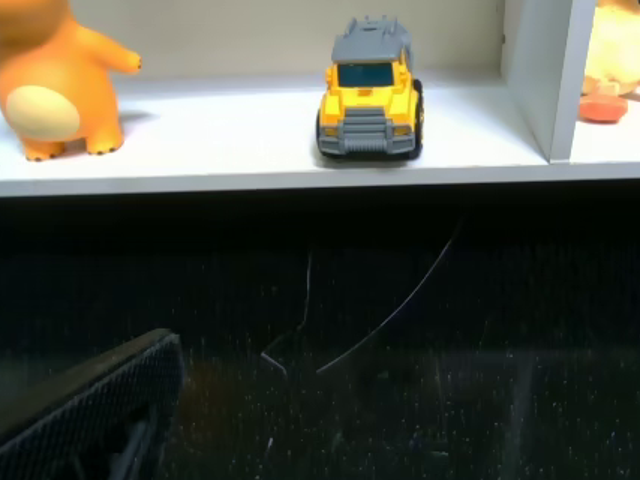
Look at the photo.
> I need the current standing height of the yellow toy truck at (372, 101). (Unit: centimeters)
It's 6.6 cm tall.
